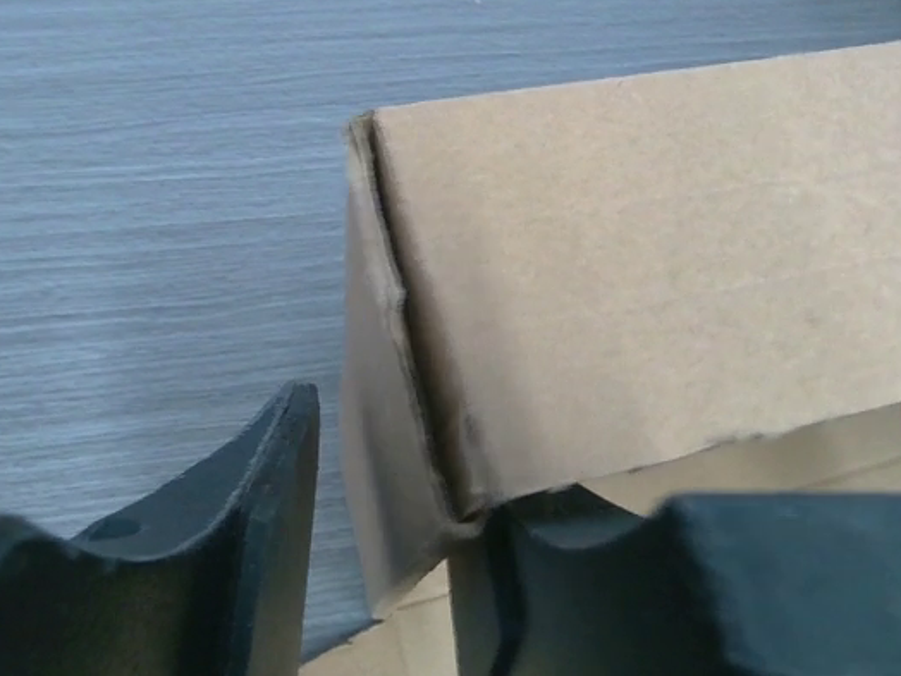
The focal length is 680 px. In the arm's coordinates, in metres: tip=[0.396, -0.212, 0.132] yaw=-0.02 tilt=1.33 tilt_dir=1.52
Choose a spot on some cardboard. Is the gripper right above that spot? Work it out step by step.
Cardboard: at (614, 277)
Where the gripper would land: (376, 408)
Gap right in the image ≈ 0.026 m
Gap up in the image ≈ -0.004 m
Image right, in the arm's axes = (cos(yaw), sin(yaw)) = (cos(-0.02), sin(-0.02)) = (1.000, -0.020)
Image up, in the arm's axes = (-sin(yaw), cos(yaw)) = (0.020, 1.000)
Move = gap right × image right + gap up × image up = 0.026 × (1.000, -0.020) + (-0.004) × (0.020, 1.000) = (0.026, -0.005) m
New position = tip + move = (0.396, -0.212) + (0.026, -0.005) = (0.422, -0.217) m
Length of the move = √(0.026² + (-0.005)²) = 0.026 m
Lined up (within 0.02 m)? 0.026 ≥ 0.02, so no
